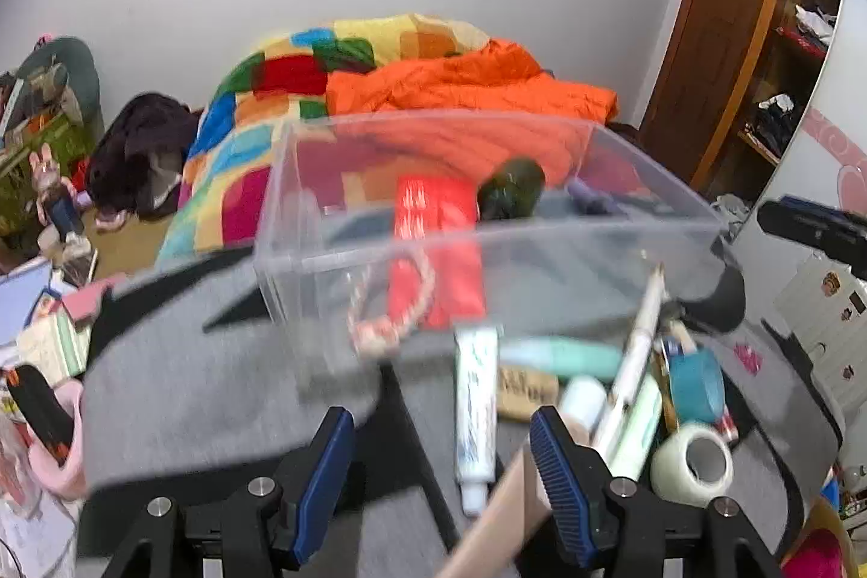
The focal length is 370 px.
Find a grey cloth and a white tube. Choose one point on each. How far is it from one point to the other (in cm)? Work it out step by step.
Grey cloth: at (215, 414), depth ~ 14.6 cm
White tube: at (475, 408), depth ~ 14.7 cm
Difference in the image plane ~ 12.1 cm
Depth difference = 14.7 - 14.6 = 0.1 cm
Distance = sqrt(difference in the image plane**2 + depth difference**2) = sqrt(12.1**2 + 0.1**2) = 12.1 cm
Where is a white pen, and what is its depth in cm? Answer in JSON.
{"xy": [637, 347], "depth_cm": 16.0}
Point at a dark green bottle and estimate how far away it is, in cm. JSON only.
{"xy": [513, 187], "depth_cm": 24.0}
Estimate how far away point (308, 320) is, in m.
0.139
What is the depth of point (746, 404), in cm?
18.0
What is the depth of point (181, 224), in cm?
39.8
